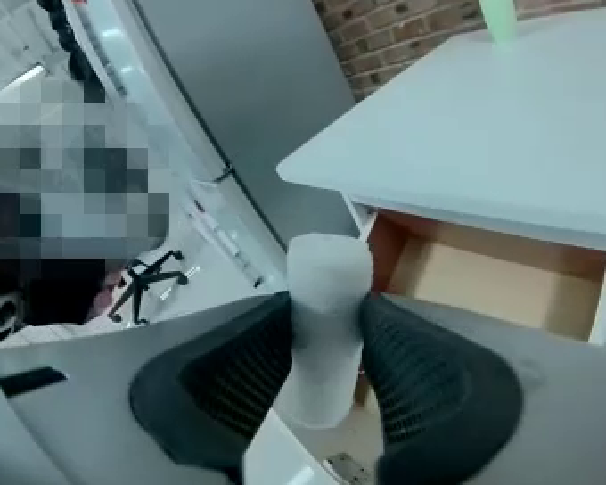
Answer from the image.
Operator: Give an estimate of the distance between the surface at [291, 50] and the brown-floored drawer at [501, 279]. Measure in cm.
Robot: about 77.6 cm
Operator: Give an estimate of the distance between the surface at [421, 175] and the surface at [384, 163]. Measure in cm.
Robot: about 4.6 cm
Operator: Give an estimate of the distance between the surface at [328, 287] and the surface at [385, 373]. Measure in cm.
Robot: about 4.0 cm
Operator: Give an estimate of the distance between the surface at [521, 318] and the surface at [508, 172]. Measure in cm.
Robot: about 25.2 cm
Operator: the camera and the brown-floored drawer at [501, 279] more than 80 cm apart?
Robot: no
